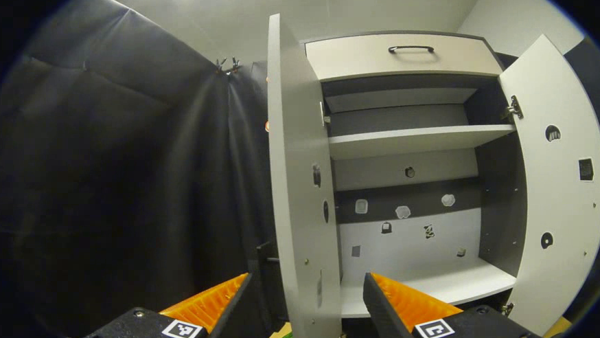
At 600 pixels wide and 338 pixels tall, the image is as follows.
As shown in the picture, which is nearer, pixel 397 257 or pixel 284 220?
pixel 284 220

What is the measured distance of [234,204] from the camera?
0.837 metres

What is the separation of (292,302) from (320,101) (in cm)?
39.5

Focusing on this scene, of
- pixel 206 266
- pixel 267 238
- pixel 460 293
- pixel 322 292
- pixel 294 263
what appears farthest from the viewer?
pixel 267 238

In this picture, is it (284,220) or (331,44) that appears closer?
(284,220)

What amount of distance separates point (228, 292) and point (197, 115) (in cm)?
71.8

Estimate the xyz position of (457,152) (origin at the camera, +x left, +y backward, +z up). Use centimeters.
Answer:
(-52.2, -59.5, 6.9)

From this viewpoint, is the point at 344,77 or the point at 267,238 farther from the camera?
the point at 267,238

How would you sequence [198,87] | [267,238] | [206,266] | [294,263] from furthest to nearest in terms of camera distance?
[267,238], [198,87], [206,266], [294,263]

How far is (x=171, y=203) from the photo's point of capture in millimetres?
520

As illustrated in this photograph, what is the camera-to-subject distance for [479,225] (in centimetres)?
53.8

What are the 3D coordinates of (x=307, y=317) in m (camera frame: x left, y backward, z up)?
(-0.006, -0.185, -0.179)

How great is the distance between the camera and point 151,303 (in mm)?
342

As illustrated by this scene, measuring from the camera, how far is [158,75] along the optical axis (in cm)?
49.1

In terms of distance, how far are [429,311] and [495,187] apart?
2.068 ft

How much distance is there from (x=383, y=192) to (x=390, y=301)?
0.602 m

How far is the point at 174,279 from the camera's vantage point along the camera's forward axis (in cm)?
45.1

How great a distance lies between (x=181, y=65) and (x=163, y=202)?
0.510 m

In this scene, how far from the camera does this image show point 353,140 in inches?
17.87

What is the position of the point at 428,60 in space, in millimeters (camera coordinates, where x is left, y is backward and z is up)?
(-292, -387, 291)

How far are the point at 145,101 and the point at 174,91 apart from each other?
145mm

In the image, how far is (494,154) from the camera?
44.5 cm

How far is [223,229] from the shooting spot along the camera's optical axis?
0.731 metres
